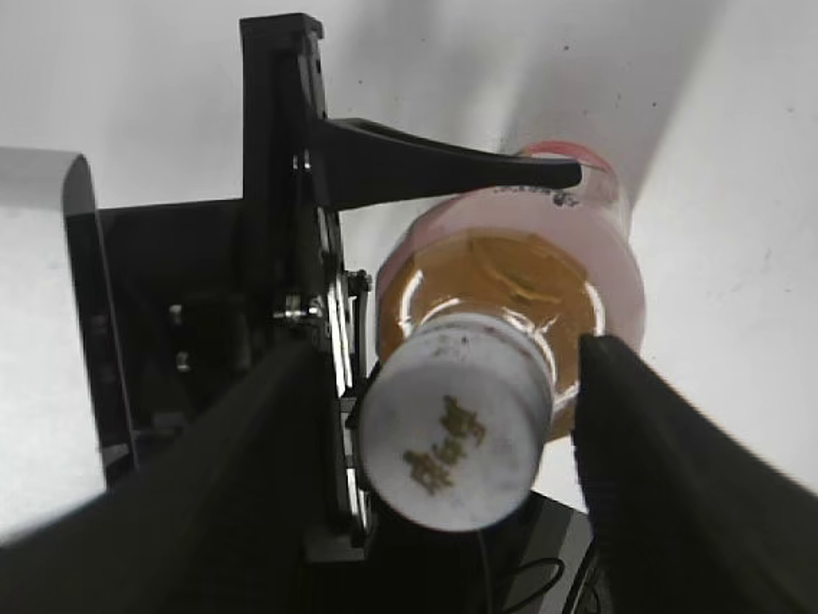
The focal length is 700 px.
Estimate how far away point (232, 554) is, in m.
0.080
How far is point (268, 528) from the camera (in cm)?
9.4
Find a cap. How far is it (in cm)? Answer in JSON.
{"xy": [457, 406], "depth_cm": 9.7}
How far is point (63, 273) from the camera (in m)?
0.114
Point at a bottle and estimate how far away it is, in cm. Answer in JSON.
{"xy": [493, 286], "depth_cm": 13.0}
